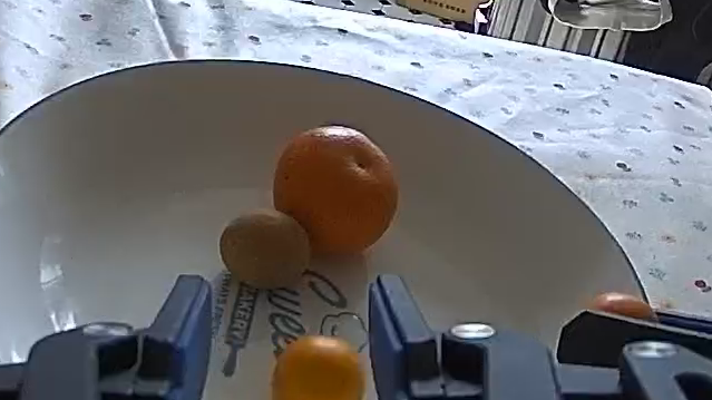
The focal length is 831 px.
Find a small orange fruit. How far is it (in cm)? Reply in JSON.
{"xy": [317, 383], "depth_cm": 20.6}
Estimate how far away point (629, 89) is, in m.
0.479
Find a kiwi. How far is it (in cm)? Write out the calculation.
Pixel: (264, 244)
Opposite edges: (219, 249), (310, 249)
Size in pixels = 310 - 219 = 91 px
True size ≈ 2.8 cm
Distance from the camera = focal length · true size / size in pixels = 831 · 2.8 / 91 = 25.6 cm
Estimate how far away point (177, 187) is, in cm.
28.2
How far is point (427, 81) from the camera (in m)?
0.429
